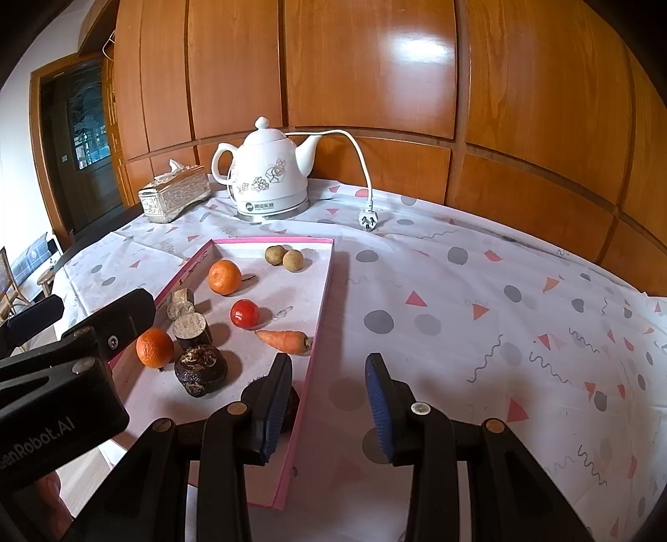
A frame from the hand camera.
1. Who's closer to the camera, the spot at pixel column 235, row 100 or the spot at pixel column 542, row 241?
the spot at pixel column 542, row 241
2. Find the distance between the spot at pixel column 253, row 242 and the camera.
342 millimeters
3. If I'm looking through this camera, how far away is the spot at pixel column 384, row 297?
280 millimeters
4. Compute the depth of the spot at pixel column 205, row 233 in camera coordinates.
431 millimeters
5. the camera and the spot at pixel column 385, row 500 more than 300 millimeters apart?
no
